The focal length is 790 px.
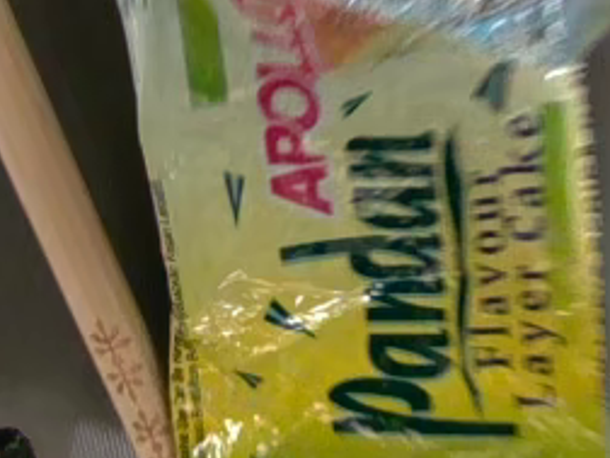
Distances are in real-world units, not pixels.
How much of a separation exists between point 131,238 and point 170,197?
0.077ft

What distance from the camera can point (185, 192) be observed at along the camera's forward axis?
0.087 m

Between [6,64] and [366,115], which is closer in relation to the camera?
[366,115]

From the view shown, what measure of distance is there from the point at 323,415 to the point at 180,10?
47 millimetres

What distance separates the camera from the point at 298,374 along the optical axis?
88 millimetres

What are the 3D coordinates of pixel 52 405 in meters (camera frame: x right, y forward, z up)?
(-0.036, 0.117, -0.025)

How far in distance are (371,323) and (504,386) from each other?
0.052 ft

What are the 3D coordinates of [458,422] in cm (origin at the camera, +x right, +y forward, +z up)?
(1.7, 8.6, -2.1)

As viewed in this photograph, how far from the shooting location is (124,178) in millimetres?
107

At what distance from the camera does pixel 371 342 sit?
8.7 cm

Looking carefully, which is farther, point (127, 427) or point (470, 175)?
point (127, 427)

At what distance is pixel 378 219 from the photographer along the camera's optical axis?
84 millimetres

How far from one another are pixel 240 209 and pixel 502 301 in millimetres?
30

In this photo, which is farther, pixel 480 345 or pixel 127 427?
pixel 127 427

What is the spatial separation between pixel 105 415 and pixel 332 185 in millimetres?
55

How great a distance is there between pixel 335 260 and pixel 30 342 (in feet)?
0.174

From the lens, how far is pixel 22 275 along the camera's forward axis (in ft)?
0.369

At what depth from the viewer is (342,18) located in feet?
0.266

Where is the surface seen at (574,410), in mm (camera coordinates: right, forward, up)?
(29, 84, -20)

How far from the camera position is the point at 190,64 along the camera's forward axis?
85 millimetres

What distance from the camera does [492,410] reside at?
8.5 cm
